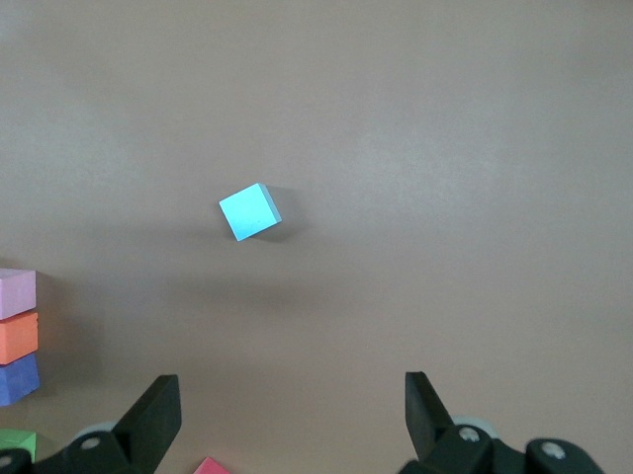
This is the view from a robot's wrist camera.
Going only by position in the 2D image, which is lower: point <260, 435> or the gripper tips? In the 2D image, point <260, 435> appears lower than the gripper tips.
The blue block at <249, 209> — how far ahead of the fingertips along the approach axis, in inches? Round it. The blue block at <249, 209> is 14 in ahead.
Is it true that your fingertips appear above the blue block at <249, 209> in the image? No.
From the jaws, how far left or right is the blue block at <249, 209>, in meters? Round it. Approximately 0.08 m to the left.
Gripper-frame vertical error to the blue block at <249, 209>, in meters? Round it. You'd move 0.06 m up.
